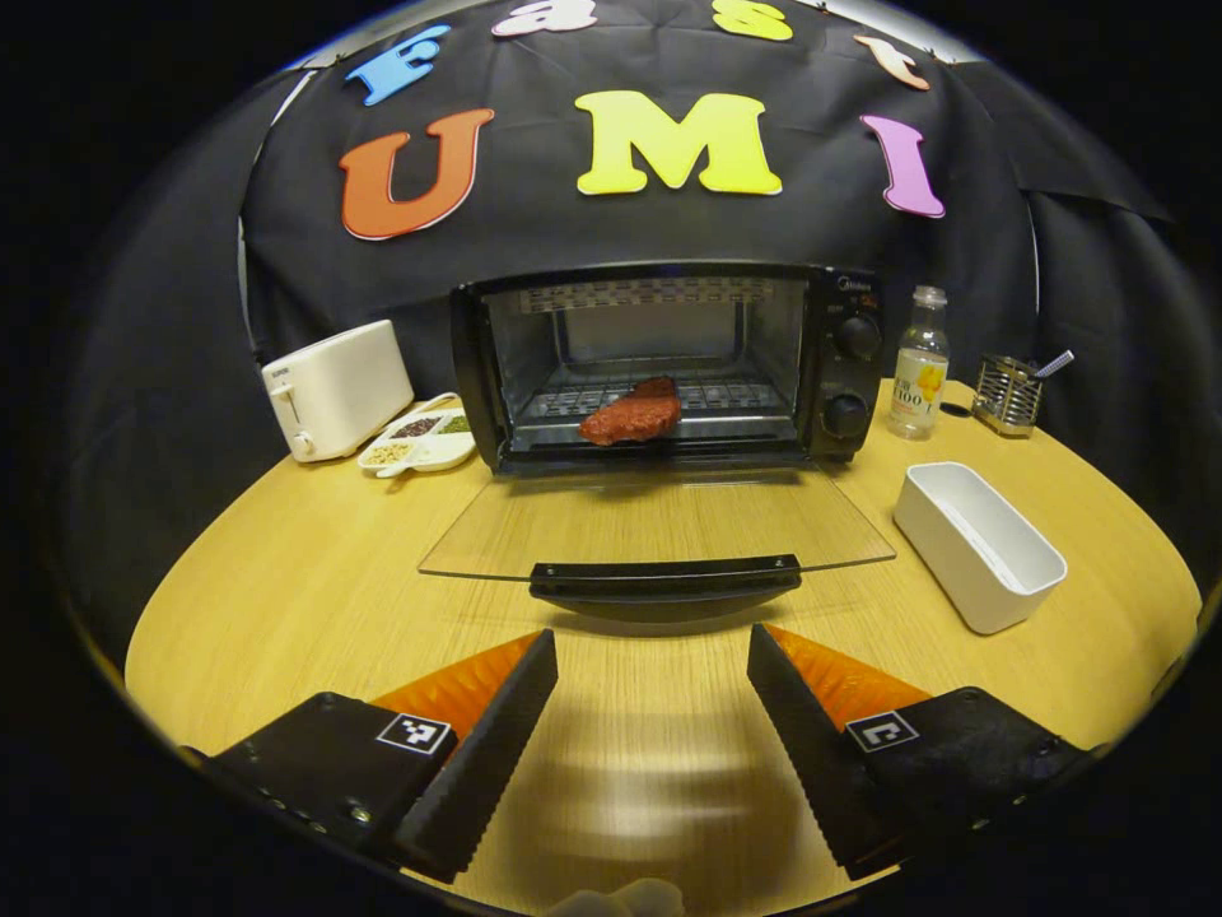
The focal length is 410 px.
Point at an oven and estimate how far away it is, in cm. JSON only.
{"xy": [661, 362], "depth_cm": 46.8}
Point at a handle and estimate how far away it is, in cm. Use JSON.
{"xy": [663, 582], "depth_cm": 18.2}
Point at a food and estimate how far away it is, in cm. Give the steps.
Location: (632, 415)
Endpoints: (579, 426), (680, 402)
Span in pixels = √((680 − 579)² + (426 − 402)²) = 104 px
True span ≈ 7.9 cm
Depth = focal length × true span ÷ span in pixels = 410 × 7.9 ÷ 104 = 31.1 cm
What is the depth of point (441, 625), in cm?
20.0
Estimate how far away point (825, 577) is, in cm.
22.6
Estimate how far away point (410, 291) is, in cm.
50.7
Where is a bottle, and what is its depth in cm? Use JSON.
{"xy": [920, 362], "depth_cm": 32.7}
